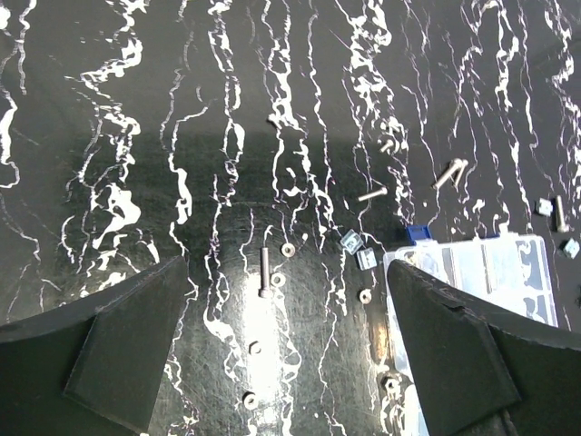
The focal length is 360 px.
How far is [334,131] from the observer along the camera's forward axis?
390 mm

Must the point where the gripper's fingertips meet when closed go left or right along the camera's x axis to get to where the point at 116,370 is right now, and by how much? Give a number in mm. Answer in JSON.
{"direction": "left", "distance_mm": 44}

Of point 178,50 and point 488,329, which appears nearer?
point 488,329

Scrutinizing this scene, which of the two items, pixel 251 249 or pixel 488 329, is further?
pixel 251 249

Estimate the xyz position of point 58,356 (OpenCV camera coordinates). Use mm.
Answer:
(-45, 26, 68)

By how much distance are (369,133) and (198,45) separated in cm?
20.5

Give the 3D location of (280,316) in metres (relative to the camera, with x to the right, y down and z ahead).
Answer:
(-0.011, 0.093, 0.346)

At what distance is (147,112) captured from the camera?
332mm

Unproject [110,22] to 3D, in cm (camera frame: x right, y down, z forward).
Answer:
(-17.2, -18.9, 33.2)

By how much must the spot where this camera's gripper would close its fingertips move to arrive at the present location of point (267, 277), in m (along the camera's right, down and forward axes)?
(-0.022, 0.035, 0.193)

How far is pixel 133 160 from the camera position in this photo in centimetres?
32.3

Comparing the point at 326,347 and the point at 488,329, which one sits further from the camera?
the point at 326,347

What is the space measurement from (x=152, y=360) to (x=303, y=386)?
0.26 meters

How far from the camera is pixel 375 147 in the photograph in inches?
15.87

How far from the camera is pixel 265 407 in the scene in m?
0.33

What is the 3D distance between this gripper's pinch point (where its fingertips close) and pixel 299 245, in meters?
0.21

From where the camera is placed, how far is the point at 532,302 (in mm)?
445

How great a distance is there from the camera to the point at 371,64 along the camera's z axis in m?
0.42

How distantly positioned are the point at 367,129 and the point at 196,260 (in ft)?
0.77

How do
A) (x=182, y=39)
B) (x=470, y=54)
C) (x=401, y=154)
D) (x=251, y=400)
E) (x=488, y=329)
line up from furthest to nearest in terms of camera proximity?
1. (x=470, y=54)
2. (x=401, y=154)
3. (x=182, y=39)
4. (x=251, y=400)
5. (x=488, y=329)

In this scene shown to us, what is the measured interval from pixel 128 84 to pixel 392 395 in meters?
0.41

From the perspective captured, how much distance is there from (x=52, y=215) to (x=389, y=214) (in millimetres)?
329

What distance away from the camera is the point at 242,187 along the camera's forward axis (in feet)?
1.15

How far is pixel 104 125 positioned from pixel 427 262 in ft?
1.18

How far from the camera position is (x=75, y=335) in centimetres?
7.3

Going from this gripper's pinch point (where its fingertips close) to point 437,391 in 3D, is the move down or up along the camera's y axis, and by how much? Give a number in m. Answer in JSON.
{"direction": "down", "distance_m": 0.030}

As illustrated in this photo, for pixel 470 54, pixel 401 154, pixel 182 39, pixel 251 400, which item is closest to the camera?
pixel 251 400
